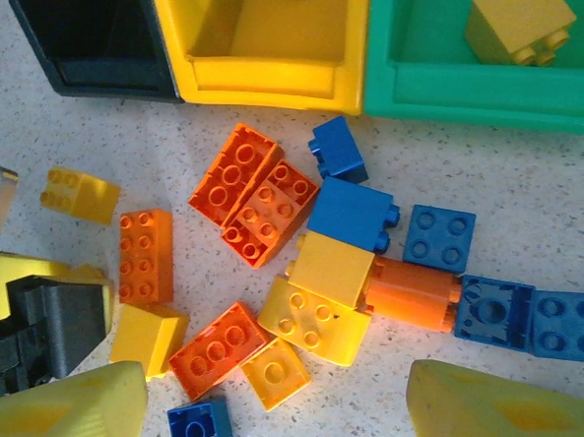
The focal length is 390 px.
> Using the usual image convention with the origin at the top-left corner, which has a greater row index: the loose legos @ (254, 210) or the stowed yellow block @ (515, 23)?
the loose legos
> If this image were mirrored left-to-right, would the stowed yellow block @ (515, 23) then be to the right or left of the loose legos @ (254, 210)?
left
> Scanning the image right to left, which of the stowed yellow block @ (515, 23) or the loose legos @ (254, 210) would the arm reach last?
the loose legos
